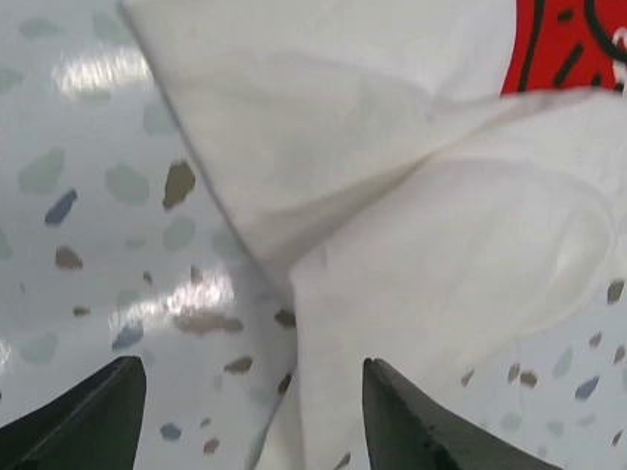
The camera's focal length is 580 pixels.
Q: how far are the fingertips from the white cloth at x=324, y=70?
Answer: 14.9 cm
